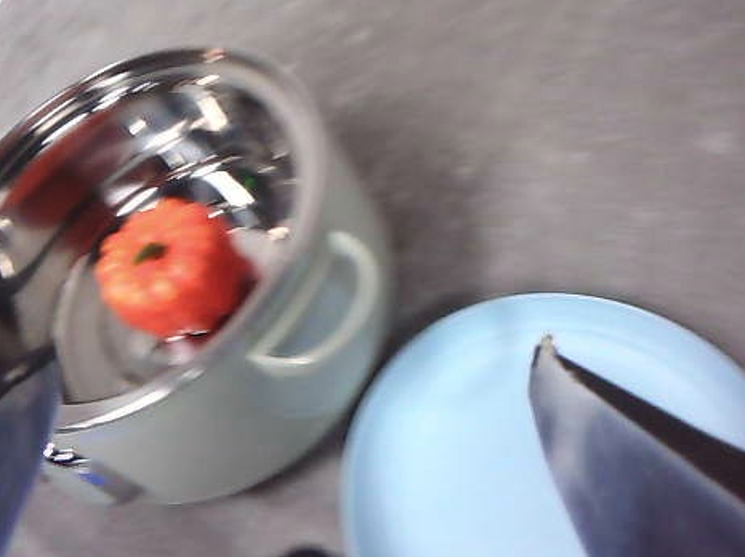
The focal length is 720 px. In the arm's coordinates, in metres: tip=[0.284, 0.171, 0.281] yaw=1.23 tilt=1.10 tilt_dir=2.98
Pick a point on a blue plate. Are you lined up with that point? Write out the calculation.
Blue plate: at (455, 519)
Going straight down, the gripper lands: below the image
Offset right in the image ≈ -0.004 m
Offset up in the image ≈ 0.053 m
Image right, in the arm's axes = (cos(yaw), sin(yaw)) = (cos(1.23), sin(1.23)) = (0.334, 0.942)
Image up, in the arm's axes = (-sin(yaw), cos(yaw)) = (-0.942, 0.334)
Move = offset right · image right + offset up · image up = -0.004 · (0.334, 0.942) + 0.053 · (-0.942, 0.334) = (-0.051, 0.014) m
Goal = tip + move = (0.284, 0.171) + (-0.051, 0.014) = (0.233, 0.185) m
Length of the move = √((-0.051)² + 0.014²) = 0.053 m
Lined up (within 0.02 m)? 0.053 ≥ 0.02, so no
